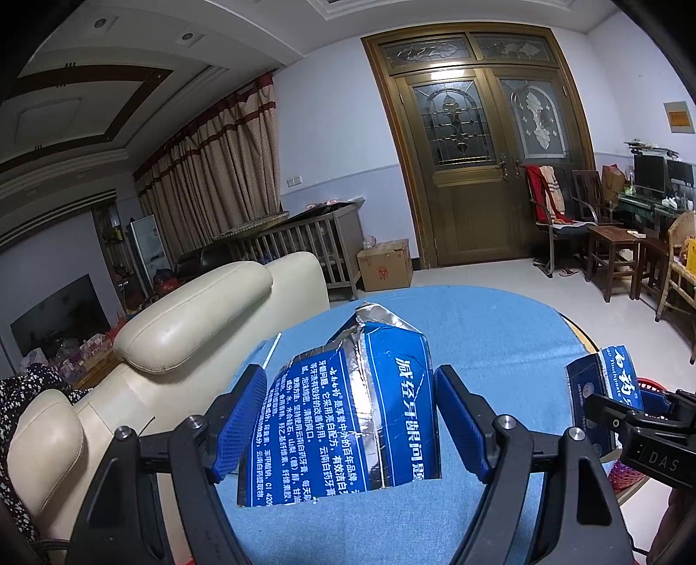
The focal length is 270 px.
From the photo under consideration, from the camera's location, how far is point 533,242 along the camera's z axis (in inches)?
91.03

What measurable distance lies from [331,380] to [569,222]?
8.896 ft

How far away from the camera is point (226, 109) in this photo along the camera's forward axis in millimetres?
2482

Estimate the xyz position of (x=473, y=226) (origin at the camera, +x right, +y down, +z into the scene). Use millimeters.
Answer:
(1315, -734, 2494)

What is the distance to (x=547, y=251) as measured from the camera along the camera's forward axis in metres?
2.266

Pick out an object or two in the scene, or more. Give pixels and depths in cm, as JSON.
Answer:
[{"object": "cream sofa", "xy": [174, 330], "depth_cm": 50.9}]

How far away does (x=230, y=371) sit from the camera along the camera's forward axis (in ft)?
2.185

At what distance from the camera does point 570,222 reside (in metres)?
1.734

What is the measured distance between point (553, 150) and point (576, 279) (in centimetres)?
135.5

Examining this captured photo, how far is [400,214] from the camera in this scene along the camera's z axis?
263.6cm

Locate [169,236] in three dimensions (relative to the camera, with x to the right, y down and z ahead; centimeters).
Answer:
(-297.0, -101.8, 365.8)

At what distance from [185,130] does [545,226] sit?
454.6cm

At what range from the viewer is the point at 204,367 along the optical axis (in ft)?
1.938

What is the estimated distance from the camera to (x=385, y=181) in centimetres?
253.2

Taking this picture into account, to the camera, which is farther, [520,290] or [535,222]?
[535,222]

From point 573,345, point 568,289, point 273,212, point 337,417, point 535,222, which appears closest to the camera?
point 337,417

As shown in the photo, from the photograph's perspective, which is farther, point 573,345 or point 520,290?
point 520,290

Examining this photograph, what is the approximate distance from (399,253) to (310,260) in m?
1.398
